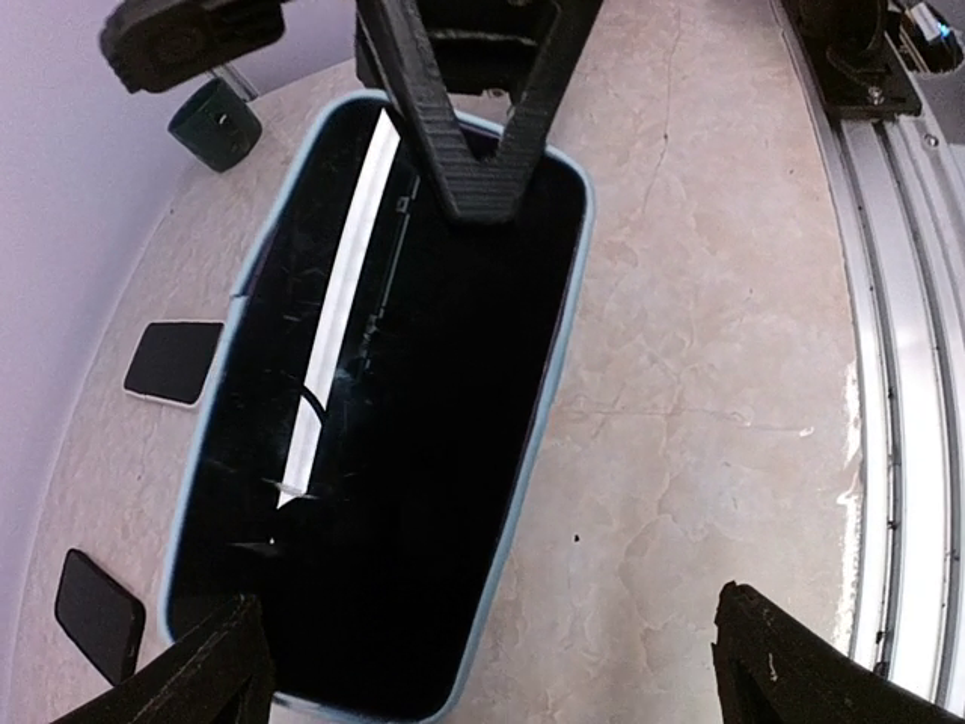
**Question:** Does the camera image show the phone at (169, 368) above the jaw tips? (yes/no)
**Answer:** Yes

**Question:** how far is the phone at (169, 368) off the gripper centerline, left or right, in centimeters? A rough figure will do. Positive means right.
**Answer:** -27

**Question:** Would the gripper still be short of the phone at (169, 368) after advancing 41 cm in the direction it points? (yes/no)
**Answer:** No

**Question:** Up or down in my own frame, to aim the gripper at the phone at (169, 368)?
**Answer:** down

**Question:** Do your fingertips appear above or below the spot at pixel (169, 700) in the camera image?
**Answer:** Above

